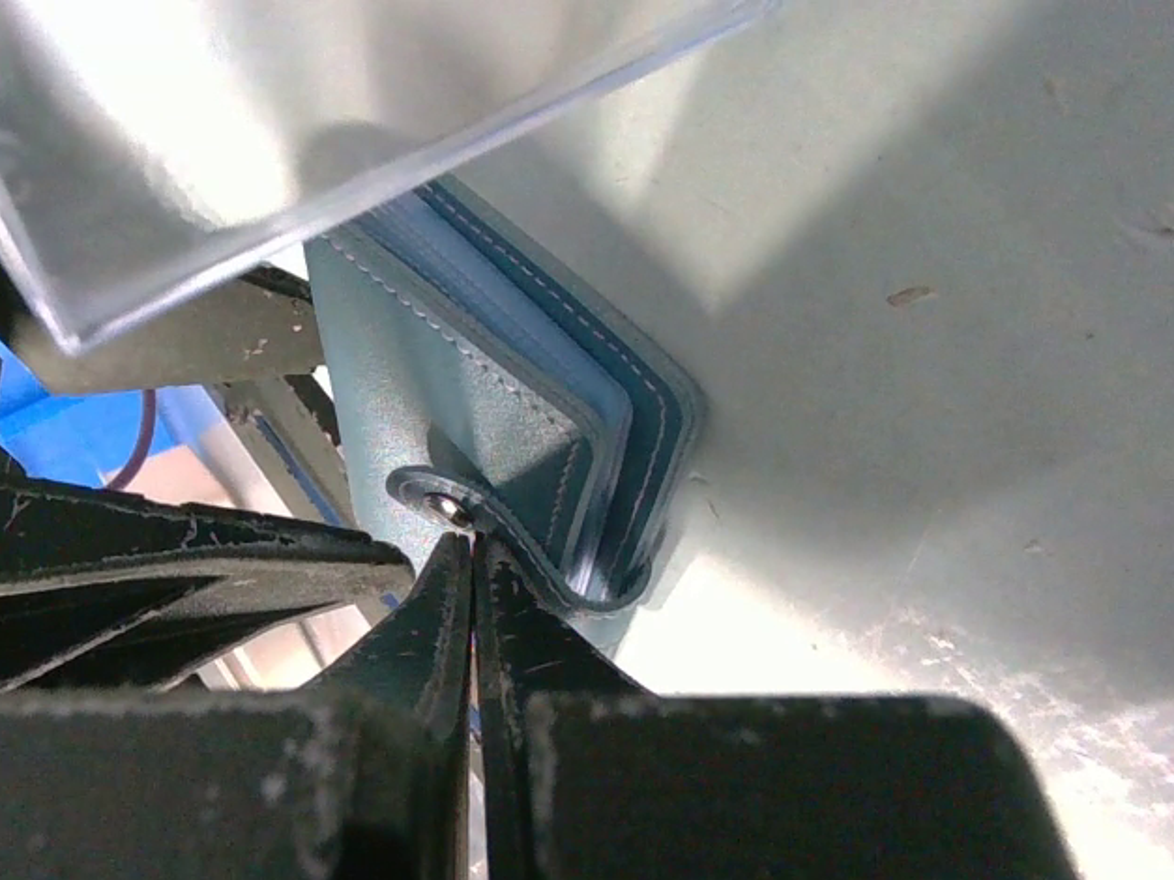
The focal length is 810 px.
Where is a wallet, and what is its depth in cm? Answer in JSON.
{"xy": [515, 403], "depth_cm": 11.1}
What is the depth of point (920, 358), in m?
0.074
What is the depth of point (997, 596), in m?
0.081
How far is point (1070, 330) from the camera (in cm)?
6.2
